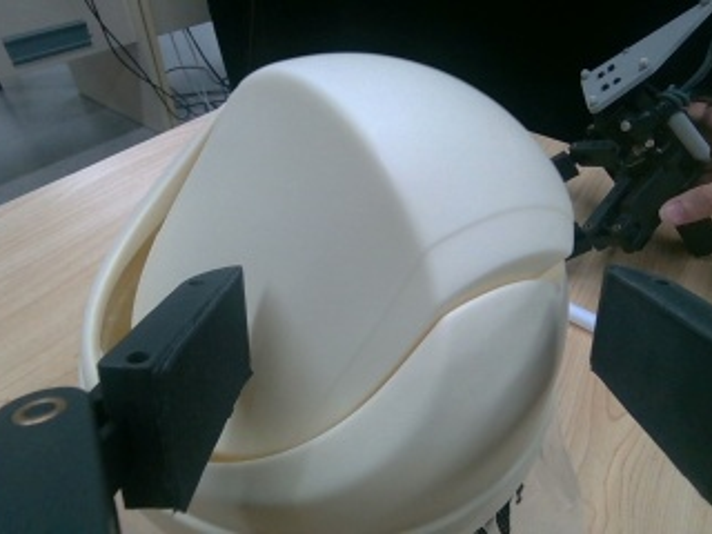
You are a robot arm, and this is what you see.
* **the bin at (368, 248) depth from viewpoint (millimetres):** 98
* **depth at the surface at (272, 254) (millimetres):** 100
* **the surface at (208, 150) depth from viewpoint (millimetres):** 130
